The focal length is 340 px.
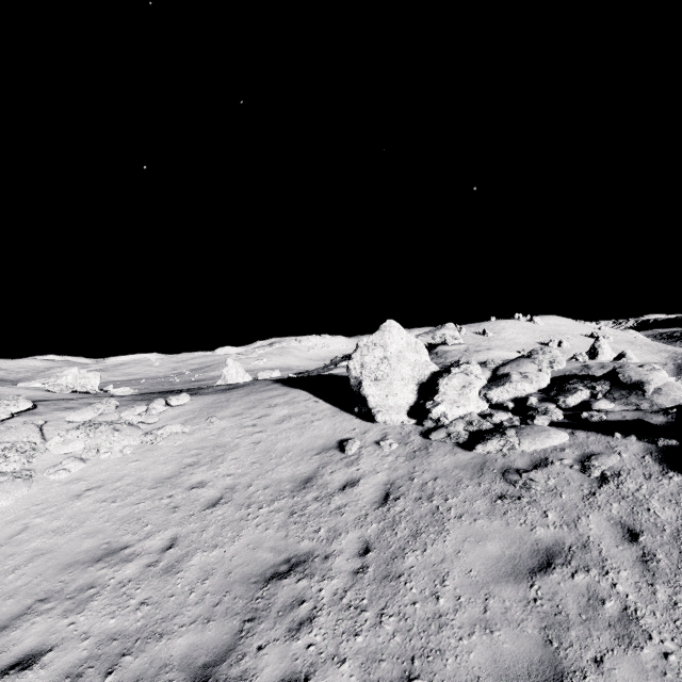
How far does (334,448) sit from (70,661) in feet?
21.0

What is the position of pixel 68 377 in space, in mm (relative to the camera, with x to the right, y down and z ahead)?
(-24277, 3278, 30406)

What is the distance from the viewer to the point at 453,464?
7.99 metres

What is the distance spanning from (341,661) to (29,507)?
9.37 meters

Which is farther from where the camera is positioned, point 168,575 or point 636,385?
point 636,385

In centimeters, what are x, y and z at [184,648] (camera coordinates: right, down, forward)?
(-225, 443, 492)

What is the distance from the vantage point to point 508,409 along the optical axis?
33.0 ft

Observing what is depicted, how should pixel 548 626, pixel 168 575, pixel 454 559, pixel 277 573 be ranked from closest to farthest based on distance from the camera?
pixel 548 626 → pixel 454 559 → pixel 277 573 → pixel 168 575

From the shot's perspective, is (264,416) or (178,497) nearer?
(178,497)

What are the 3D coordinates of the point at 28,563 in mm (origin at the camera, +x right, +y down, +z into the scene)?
(-6463, 4591, 7047)

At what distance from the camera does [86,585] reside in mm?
6332

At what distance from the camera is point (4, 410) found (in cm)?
1372

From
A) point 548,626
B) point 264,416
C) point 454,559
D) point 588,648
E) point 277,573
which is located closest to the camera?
point 588,648

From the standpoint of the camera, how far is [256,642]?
4.83 metres

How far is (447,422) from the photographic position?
32.0ft

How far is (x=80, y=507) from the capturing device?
870cm

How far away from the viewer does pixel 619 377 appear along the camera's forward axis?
8969 millimetres

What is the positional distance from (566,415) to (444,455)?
3.47 metres

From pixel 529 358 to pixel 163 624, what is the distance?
1234cm

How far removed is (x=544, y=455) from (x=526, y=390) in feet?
10.5

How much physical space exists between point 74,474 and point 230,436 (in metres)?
4.59

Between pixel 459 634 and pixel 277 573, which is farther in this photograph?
pixel 277 573

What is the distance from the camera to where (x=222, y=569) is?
6266 millimetres
